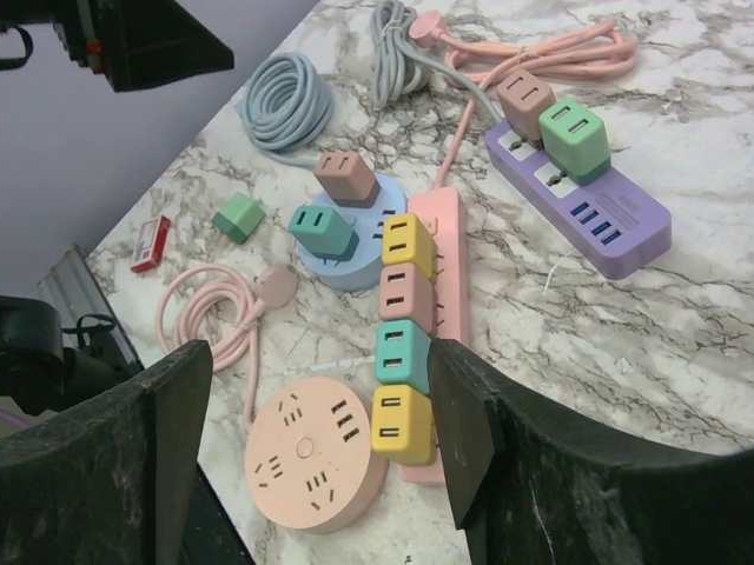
(1) Which piece, right or left, would the purple power strip at column 613, row 220 land in if the picture were sliced top to bottom at a point between the pink power strip at column 438, row 208 and the purple power strip at column 613, row 220?
Solution: right
(2) Horizontally speaking, is the round blue socket at column 352, row 276 between the purple power strip at column 613, row 220 and the right edge of the image?
Solution: no
